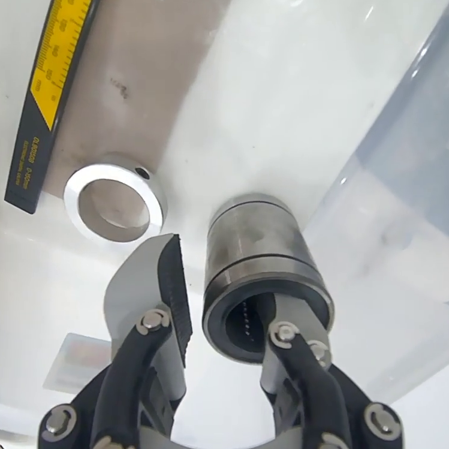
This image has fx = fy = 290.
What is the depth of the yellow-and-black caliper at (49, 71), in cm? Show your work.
Physical size: about 1.7 cm
Edges: (33, 66), (73, 79)
Size in pixels = sqrt((73 - 33)^2 + (79 - 66)^2) = 42 px
Depth = focal length * physical size / size in pixels = 290 * 1.7 / 42 = 11.7 cm
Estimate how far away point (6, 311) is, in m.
0.214
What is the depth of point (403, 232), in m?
0.167
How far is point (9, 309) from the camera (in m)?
0.213
